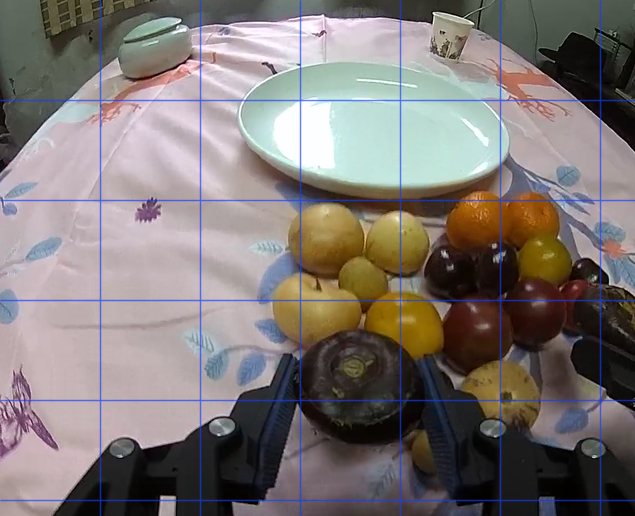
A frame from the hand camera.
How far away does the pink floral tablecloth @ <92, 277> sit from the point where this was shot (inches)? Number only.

8.5

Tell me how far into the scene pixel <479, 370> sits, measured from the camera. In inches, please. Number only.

5.6

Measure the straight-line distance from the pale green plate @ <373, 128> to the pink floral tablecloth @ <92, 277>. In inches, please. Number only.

11.1

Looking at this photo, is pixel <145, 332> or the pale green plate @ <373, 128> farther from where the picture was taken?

pale green plate @ <373, 128>

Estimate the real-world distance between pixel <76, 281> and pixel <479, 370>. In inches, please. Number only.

10.6

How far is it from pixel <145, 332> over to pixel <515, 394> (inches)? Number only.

8.0

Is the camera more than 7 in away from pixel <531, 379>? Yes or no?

no

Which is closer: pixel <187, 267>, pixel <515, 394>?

pixel <515, 394>

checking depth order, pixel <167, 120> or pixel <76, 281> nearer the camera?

pixel <76, 281>

